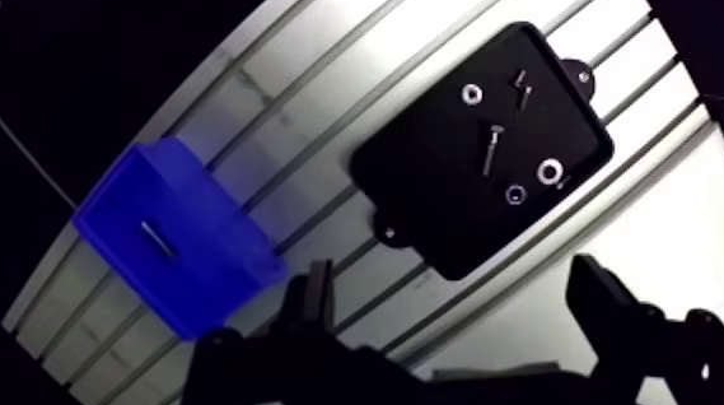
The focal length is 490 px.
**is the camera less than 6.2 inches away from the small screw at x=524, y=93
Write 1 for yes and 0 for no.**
0

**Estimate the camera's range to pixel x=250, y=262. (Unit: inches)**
About 15.2 inches.

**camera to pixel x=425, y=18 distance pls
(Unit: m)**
About 0.385 metres.

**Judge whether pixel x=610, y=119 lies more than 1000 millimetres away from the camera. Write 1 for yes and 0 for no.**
0

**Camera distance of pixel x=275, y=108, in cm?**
About 41.8 centimetres.

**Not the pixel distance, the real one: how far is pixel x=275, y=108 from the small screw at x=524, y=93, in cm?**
About 21.5 centimetres.

